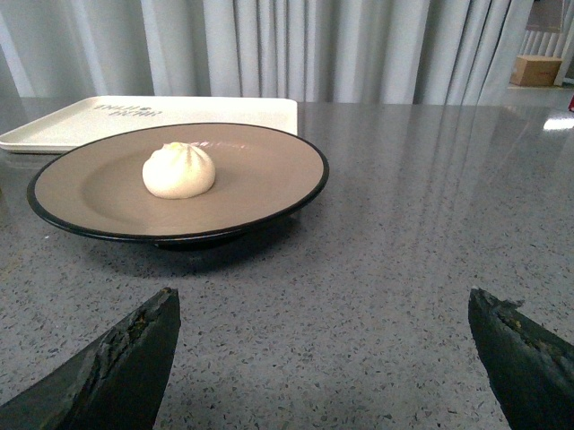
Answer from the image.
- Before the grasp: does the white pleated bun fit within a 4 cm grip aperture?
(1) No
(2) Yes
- (1) No
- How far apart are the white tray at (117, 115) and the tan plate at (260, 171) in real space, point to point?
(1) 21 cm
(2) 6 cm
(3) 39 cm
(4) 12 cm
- (3) 39 cm
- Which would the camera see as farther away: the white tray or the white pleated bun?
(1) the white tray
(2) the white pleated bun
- (1) the white tray
